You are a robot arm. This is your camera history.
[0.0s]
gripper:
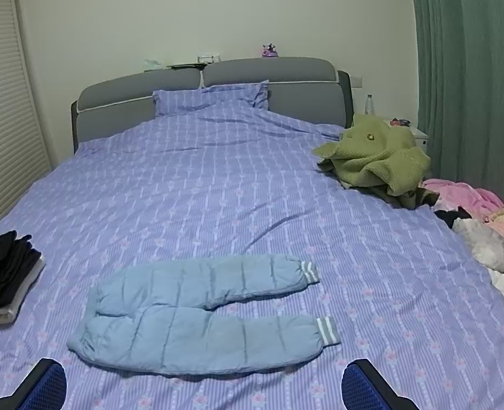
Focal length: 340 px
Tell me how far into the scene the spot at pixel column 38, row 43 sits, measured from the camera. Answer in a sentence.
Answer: It's 6.8 ft away.
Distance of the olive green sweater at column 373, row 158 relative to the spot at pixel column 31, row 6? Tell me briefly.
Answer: Around 8.9 ft, point to point.
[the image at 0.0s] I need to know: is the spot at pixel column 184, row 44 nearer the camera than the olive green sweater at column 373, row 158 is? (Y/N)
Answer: N
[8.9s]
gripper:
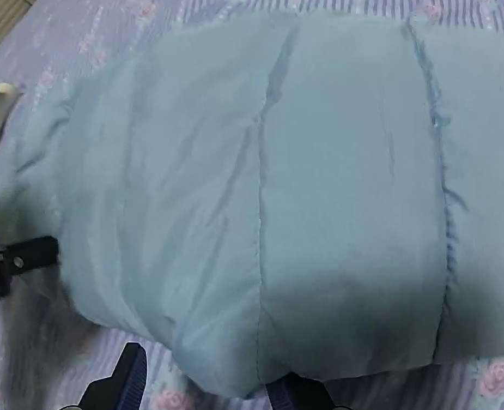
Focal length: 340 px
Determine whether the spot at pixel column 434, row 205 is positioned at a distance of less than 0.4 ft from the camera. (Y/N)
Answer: Y
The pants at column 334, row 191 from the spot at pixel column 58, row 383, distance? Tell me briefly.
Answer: About 0.7 ft.
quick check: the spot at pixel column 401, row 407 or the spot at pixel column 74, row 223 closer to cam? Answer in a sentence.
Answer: It's the spot at pixel column 401, row 407.
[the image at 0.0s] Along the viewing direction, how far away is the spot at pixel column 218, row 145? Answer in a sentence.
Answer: The depth is 5.4 ft.
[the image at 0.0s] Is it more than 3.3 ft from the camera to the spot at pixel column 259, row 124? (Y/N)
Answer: Y
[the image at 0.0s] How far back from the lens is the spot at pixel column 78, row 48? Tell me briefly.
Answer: Roughly 7.0 ft from the viewpoint.
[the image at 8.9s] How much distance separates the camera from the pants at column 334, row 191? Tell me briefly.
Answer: Roughly 0.3 ft.
